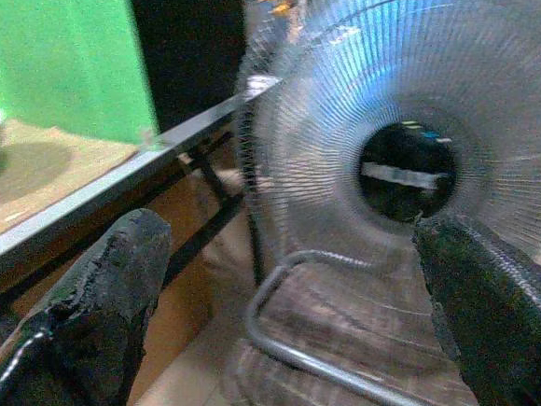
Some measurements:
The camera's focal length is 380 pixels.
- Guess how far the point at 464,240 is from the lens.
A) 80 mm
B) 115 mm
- A) 80 mm
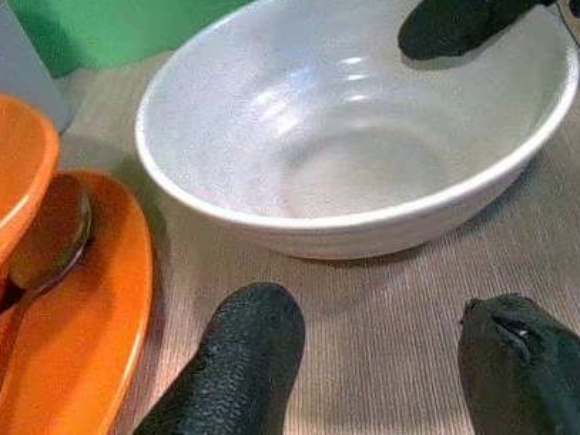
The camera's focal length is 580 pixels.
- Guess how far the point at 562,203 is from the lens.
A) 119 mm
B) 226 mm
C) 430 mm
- B) 226 mm
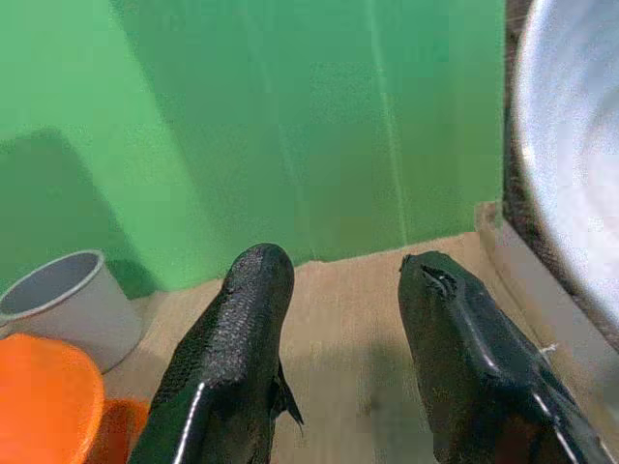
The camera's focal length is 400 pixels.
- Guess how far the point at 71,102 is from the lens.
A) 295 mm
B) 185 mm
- A) 295 mm
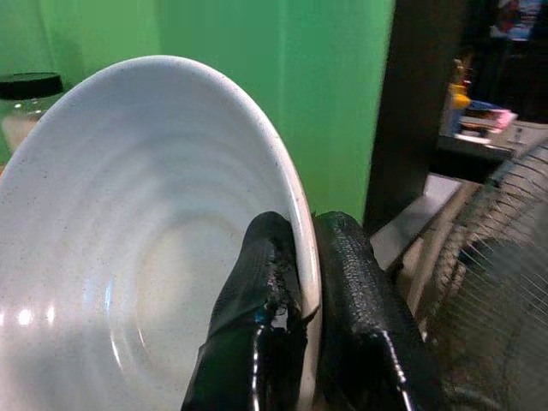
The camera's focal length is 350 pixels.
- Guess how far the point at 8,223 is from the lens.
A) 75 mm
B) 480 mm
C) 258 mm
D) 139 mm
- D) 139 mm
